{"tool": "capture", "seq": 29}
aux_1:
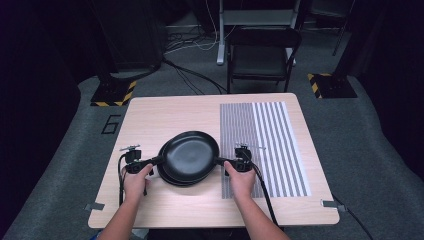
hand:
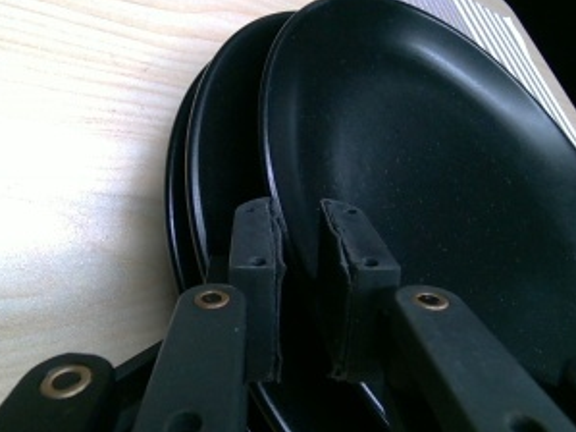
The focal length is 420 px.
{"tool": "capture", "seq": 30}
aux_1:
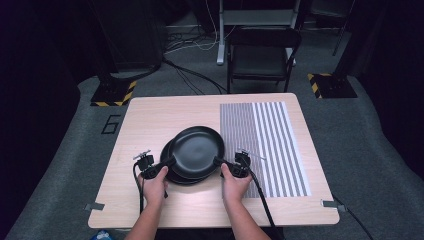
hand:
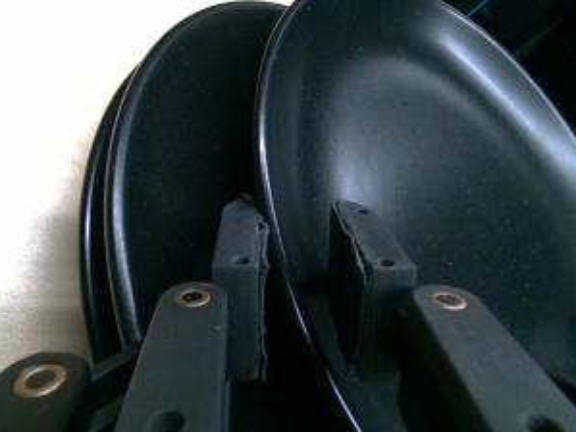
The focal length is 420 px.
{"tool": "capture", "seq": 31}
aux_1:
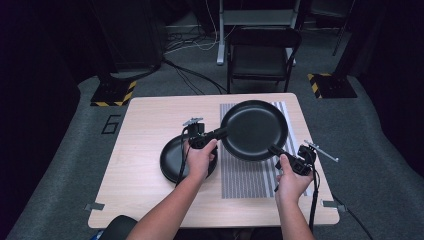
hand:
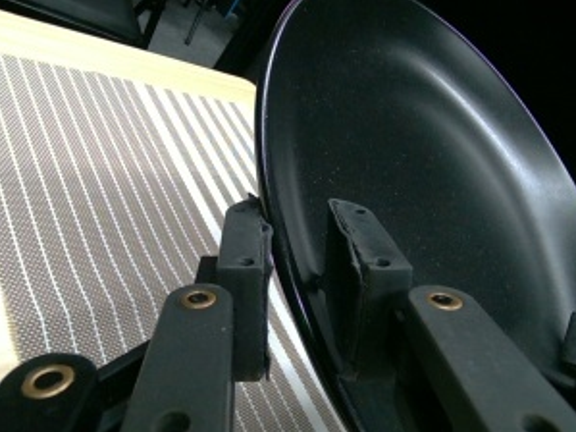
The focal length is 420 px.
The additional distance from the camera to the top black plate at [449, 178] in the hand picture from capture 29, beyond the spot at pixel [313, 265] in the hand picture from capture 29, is 10 centimetres.
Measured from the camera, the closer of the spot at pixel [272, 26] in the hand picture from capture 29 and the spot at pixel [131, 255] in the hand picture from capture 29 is the spot at pixel [131, 255] in the hand picture from capture 29.
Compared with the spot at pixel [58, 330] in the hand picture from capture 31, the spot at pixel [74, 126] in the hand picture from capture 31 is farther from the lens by 10 centimetres.
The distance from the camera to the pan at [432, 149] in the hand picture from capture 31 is 21 centimetres.
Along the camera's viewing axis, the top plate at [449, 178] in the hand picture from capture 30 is 20 centimetres out.
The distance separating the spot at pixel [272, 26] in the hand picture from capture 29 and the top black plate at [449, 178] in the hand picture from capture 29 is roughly 11 centimetres.
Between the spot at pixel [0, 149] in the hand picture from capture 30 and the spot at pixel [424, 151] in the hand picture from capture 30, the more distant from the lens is the spot at pixel [424, 151] in the hand picture from capture 30.
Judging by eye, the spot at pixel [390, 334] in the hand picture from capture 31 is 8 centimetres from the camera.
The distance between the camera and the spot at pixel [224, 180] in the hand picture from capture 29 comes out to 12 centimetres.
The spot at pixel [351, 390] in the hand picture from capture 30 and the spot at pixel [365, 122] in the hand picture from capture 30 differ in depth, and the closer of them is the spot at pixel [351, 390] in the hand picture from capture 30.
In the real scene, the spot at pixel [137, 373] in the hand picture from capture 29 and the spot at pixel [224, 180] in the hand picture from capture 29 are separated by 7 centimetres, point to point.
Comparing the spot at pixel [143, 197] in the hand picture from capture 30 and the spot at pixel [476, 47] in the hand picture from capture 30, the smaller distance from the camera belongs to the spot at pixel [143, 197] in the hand picture from capture 30.
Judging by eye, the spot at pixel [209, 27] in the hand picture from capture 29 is 20 centimetres from the camera.
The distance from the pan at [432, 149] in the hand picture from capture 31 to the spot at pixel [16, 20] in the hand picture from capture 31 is 35 centimetres.
